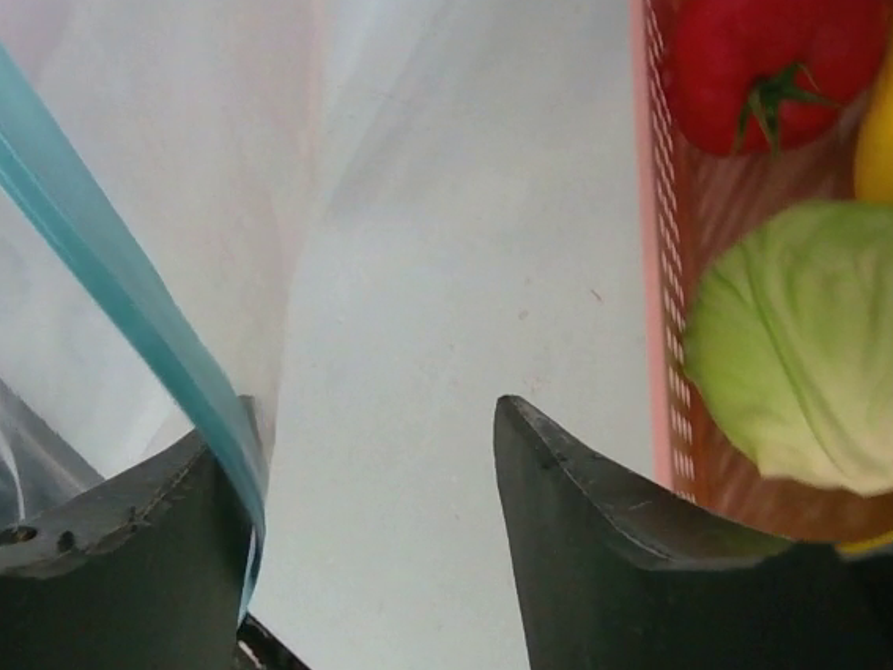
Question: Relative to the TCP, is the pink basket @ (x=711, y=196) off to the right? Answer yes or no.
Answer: Yes.

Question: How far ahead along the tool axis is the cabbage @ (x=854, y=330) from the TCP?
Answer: 5 centimeters.

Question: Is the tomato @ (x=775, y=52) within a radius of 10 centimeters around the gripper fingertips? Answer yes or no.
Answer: No.

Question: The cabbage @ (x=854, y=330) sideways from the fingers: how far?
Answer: Right: 14 centimeters.

